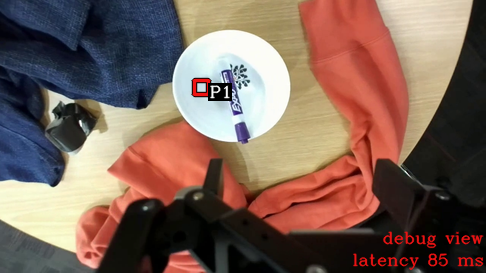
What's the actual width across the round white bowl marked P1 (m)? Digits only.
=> 0.150
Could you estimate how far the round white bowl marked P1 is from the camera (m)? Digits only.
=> 0.401
